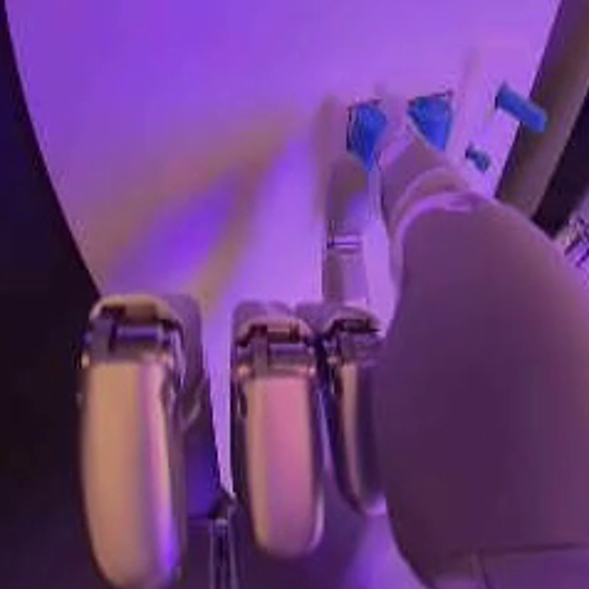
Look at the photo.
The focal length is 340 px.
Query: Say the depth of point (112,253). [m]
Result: 0.121 m
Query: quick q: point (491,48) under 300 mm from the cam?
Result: Yep
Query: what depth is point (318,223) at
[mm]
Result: 183 mm
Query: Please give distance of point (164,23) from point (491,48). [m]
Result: 0.223 m
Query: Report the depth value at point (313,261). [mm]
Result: 200 mm
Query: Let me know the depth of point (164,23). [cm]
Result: 9.1 cm
